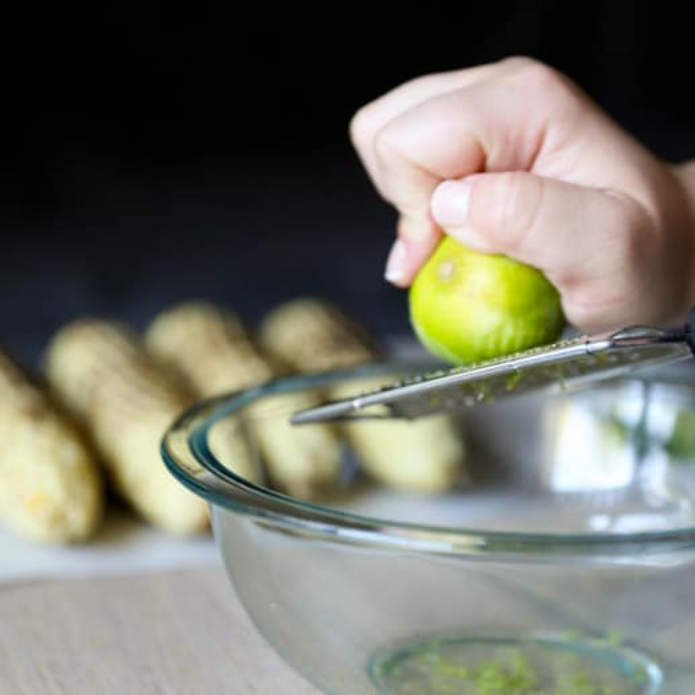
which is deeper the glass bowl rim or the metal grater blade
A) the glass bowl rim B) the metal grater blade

B

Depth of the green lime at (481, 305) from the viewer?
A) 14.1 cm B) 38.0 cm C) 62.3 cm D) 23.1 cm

C

